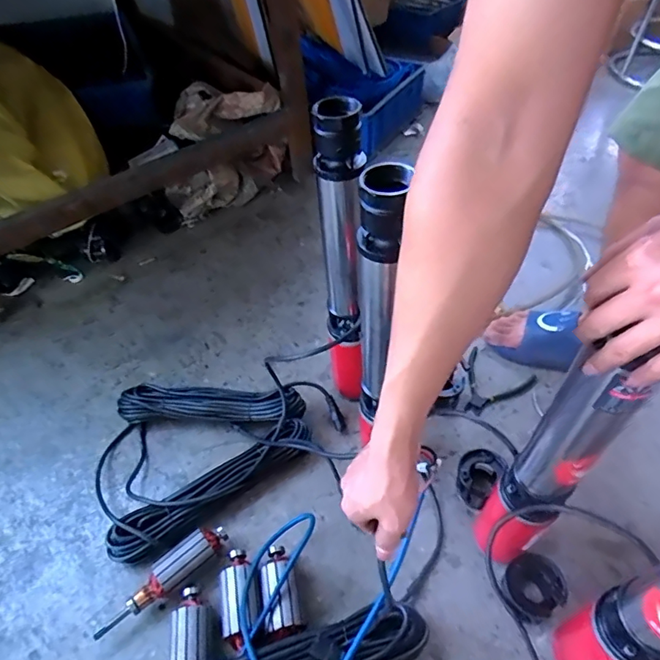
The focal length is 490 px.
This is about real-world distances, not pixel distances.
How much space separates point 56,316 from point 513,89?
115.9cm

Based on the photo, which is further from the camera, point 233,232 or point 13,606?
point 233,232

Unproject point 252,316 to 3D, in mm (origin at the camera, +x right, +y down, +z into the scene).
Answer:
(-175, -31, 1098)

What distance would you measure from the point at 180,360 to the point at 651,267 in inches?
34.91

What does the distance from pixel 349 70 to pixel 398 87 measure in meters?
0.277

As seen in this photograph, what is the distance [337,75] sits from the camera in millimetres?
1730

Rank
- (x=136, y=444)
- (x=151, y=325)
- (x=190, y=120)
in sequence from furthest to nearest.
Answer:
(x=190, y=120) → (x=151, y=325) → (x=136, y=444)

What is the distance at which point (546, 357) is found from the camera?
3.023ft

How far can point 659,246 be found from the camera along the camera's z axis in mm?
307

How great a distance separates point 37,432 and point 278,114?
985 mm

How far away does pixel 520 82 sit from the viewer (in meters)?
0.258

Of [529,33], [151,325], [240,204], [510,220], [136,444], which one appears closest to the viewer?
[529,33]

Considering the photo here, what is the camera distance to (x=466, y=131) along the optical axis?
0.923 feet

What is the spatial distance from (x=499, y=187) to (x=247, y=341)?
2.655ft

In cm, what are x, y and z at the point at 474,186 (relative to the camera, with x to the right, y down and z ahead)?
(8.7, -8.7, 29.5)

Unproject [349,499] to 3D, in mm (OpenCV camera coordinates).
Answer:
(19, 163, 468)

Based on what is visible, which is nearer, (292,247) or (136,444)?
(136,444)

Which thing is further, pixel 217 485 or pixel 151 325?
pixel 151 325

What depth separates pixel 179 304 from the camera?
3.742ft

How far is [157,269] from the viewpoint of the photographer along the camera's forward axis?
1231 millimetres

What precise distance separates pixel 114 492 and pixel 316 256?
703 millimetres

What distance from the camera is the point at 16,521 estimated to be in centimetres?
82.0

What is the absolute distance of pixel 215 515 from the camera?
30.78 inches
